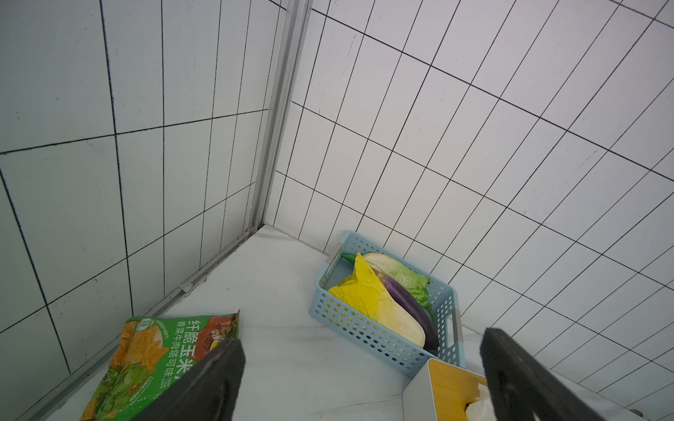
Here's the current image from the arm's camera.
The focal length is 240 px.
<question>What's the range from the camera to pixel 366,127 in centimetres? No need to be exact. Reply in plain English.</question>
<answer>49 cm, roughly.</answer>
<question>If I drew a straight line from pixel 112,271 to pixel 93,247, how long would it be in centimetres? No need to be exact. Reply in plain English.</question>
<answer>They're about 5 cm apart.</answer>
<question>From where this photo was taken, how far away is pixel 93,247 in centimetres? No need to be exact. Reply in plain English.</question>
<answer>About 29 cm from the camera.</answer>
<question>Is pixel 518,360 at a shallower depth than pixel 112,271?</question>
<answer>yes</answer>
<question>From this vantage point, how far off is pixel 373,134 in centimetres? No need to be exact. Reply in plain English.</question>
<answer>That's 50 cm.</answer>
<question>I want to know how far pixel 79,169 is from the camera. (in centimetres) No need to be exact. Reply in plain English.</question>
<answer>Looks like 24 cm.</answer>
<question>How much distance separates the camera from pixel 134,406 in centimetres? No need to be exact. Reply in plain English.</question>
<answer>That's 27 cm.</answer>
